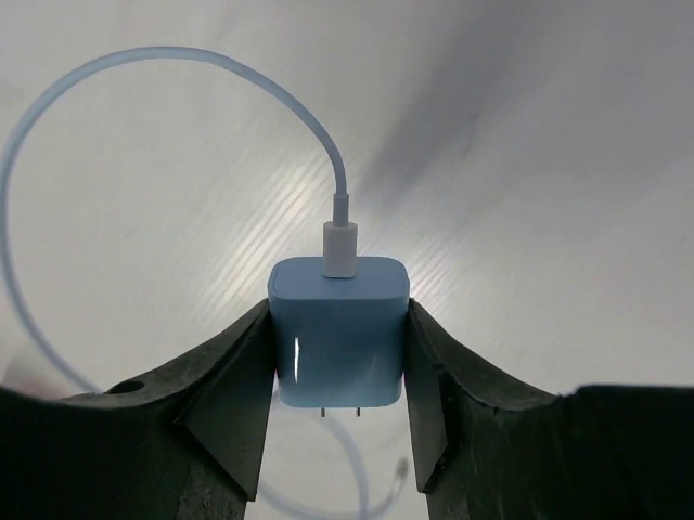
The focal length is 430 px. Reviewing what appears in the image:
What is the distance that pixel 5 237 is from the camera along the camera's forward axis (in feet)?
0.798

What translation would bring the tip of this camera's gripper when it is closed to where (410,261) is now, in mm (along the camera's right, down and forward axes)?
(33, -16, 66)

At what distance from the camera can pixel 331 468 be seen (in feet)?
0.930

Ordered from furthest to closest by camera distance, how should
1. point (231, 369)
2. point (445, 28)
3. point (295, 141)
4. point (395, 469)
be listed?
point (395, 469) → point (295, 141) → point (445, 28) → point (231, 369)

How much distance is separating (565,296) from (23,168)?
0.948ft

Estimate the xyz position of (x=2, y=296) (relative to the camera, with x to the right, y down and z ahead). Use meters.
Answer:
(-0.219, 0.024, 0.262)

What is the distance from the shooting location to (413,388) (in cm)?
11.5

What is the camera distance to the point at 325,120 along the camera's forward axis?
0.192 meters

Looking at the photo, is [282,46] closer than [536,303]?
Yes

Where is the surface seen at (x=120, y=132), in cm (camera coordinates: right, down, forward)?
(-11.6, -6.2, 20.8)

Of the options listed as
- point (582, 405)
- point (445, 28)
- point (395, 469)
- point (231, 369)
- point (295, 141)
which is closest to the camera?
point (582, 405)

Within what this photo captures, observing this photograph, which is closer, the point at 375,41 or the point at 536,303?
the point at 375,41

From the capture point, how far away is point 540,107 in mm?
179

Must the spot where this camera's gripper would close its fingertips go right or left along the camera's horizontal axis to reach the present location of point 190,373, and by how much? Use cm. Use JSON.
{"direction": "left", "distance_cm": 2.8}

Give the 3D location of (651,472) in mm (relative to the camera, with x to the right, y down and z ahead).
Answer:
(21, 15, 30)

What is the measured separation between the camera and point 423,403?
0.328ft

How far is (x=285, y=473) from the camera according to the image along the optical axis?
11.47 inches

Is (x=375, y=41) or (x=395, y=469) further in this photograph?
(x=395, y=469)

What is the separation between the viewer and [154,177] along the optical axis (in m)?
0.215

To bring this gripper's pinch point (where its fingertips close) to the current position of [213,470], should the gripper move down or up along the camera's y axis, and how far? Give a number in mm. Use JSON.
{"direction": "down", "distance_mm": 22}

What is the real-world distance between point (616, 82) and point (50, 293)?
0.316 m

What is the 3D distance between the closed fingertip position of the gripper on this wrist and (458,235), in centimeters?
8.4

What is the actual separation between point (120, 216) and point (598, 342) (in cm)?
26.1

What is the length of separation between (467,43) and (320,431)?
0.761 feet

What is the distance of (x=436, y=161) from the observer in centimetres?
19.3

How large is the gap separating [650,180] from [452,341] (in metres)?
0.142
